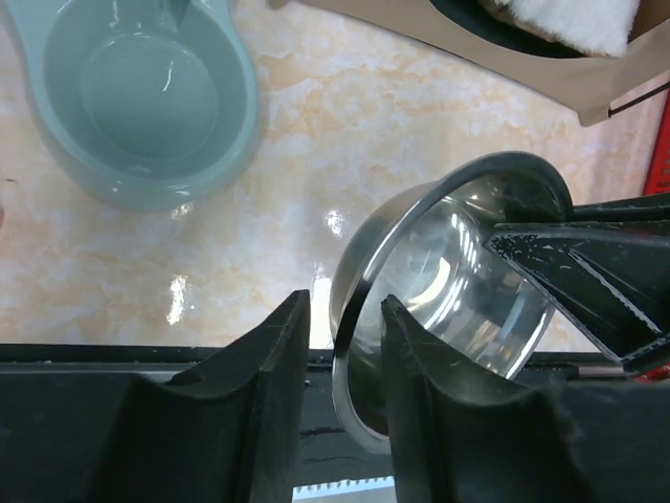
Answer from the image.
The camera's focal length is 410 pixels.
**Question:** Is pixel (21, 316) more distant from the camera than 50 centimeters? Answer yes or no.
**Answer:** No.

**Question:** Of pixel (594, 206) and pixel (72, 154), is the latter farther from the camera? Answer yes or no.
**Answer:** Yes.

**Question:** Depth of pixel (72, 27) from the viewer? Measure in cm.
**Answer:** 25.1 centimeters.

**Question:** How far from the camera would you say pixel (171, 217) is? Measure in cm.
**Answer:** 32.5 centimeters.

